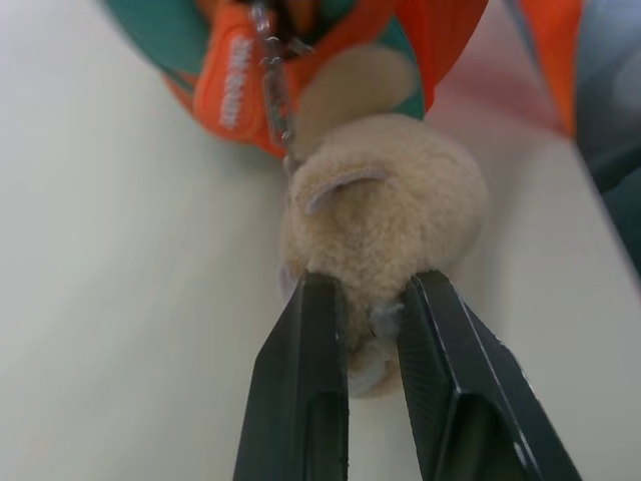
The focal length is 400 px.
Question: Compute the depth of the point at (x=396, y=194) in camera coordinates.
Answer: around 8.5 cm

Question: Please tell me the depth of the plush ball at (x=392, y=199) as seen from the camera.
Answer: around 8.5 cm

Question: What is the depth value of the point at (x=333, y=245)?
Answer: around 8.5 cm

